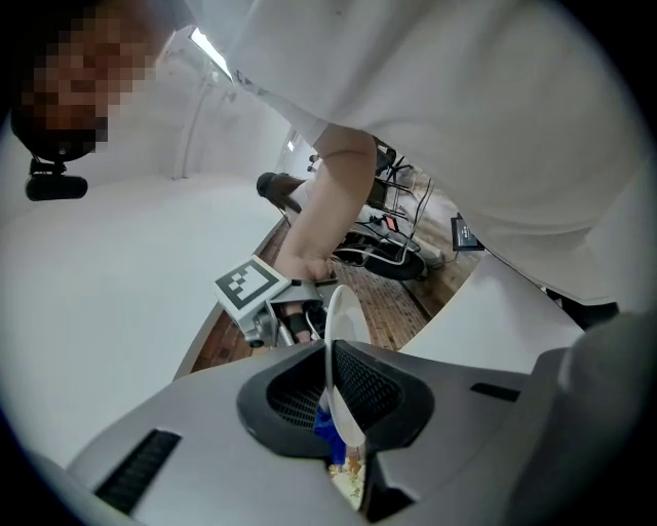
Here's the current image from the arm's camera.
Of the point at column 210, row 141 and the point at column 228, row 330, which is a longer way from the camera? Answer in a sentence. That would be the point at column 210, row 141.
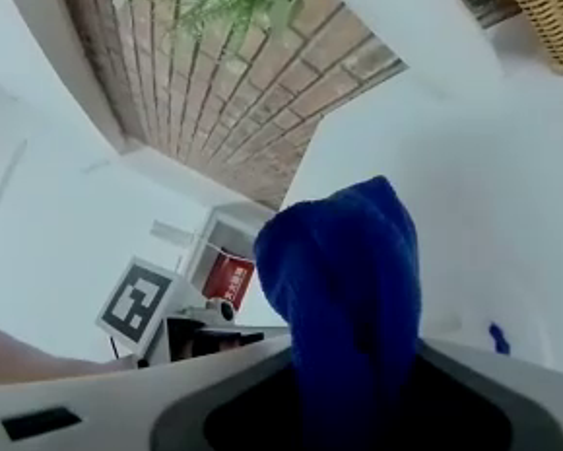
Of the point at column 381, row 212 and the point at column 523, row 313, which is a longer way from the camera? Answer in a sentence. That would be the point at column 523, row 313.
